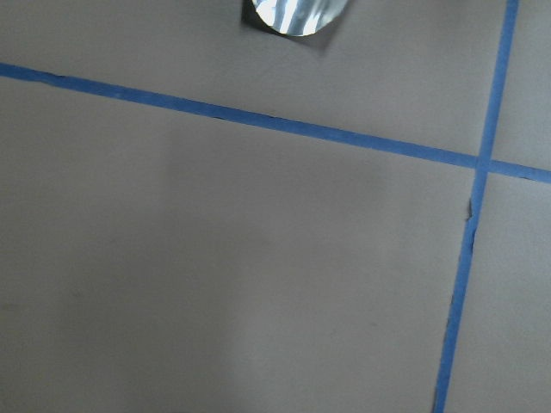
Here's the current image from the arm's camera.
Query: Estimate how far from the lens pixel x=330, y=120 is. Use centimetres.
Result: around 30.6 cm
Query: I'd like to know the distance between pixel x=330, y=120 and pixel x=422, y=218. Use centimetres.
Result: around 10.4 cm
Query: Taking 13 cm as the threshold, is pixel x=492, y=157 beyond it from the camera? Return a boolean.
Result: true
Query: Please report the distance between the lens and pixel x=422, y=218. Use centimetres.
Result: around 31.0 cm
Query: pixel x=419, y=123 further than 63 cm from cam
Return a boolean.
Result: false
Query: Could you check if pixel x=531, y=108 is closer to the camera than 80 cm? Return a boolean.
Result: true
